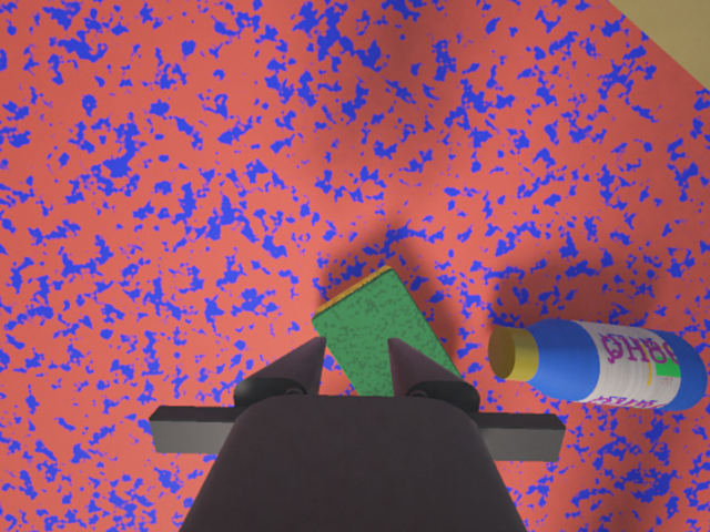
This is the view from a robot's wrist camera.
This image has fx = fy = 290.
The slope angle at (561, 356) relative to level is 34°.
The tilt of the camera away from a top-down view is 5°.
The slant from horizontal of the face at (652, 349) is 43°.
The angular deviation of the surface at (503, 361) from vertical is 0°.
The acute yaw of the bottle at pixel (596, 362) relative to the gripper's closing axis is 6°.
